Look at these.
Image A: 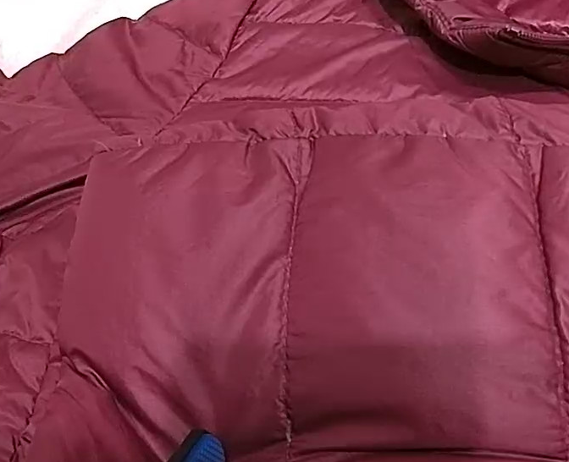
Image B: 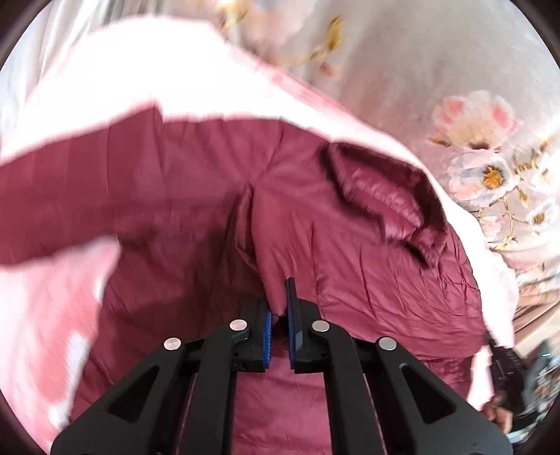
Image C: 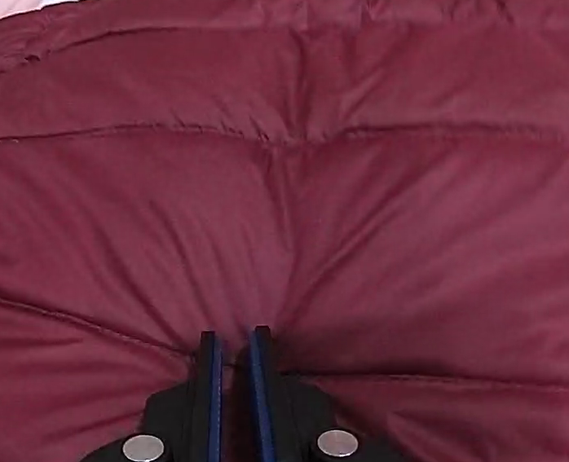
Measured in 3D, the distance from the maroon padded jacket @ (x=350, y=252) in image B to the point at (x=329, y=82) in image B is 0.33 metres.
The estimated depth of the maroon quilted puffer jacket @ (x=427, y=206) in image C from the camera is 0.13 metres.
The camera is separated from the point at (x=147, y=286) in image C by 0.14 metres.
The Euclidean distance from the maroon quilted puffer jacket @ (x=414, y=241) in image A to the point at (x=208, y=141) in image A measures 0.07 metres.
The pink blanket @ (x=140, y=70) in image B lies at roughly 0.18 metres from the camera.
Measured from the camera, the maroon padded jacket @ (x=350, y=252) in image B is 0.21 metres away.
